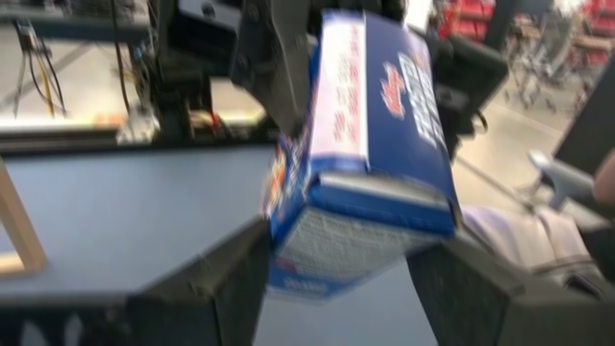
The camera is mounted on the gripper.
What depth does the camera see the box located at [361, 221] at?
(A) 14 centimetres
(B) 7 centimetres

B

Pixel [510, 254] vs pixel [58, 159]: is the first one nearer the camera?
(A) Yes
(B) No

B

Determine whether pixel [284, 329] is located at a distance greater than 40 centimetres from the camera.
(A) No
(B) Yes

A

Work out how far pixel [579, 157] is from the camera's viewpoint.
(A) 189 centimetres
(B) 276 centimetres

A

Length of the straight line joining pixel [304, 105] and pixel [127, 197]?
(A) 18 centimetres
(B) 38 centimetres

B

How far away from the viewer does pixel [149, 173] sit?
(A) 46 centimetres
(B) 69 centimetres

A

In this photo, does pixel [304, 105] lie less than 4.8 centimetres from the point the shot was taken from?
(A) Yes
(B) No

B

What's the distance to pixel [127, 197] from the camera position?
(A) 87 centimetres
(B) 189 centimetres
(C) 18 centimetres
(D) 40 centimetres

D

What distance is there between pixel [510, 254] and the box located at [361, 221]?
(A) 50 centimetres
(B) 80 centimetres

B

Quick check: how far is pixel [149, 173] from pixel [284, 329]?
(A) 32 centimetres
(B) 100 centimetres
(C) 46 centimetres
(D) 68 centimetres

A

